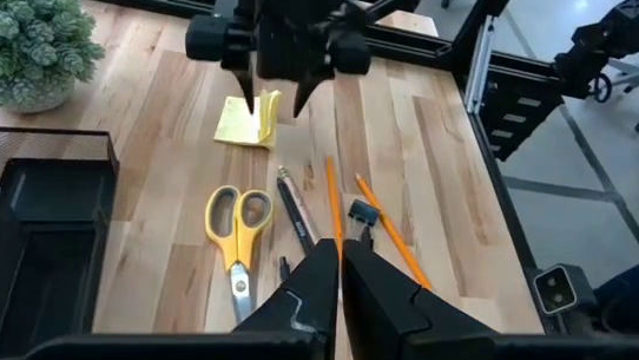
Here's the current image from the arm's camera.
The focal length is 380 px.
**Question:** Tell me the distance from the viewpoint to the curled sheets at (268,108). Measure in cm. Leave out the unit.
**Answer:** 50.6

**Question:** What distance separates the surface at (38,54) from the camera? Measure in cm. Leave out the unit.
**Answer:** 35.3

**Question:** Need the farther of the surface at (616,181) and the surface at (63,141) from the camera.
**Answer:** surface at (616,181)

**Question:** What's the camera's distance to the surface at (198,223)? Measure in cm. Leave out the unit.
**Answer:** 40.3

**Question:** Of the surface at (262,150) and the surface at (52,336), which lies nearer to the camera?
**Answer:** surface at (52,336)

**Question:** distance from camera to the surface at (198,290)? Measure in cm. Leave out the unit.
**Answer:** 35.7

